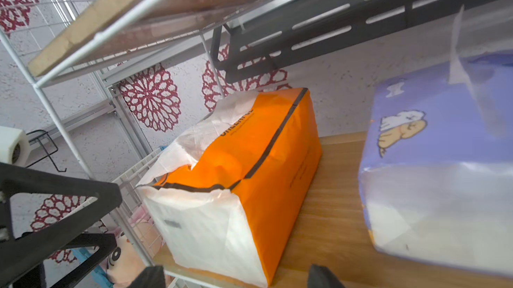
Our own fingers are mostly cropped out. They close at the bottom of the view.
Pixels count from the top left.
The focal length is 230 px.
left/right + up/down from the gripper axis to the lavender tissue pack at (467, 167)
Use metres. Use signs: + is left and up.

-0.093, 0.039

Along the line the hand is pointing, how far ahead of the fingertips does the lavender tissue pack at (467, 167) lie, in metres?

0.019

